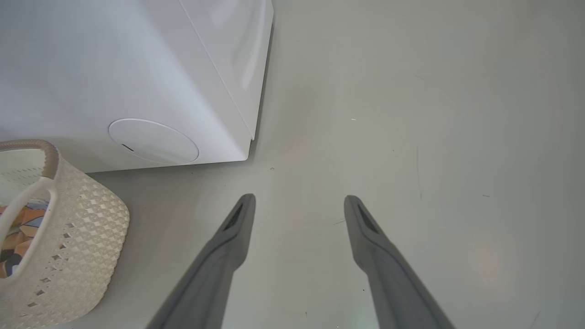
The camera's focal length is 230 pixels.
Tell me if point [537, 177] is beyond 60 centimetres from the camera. No.
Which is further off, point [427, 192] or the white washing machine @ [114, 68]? Point [427, 192].
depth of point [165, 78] 21 centimetres.
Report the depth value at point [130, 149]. 31 centimetres.
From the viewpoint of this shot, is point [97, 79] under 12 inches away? Yes.
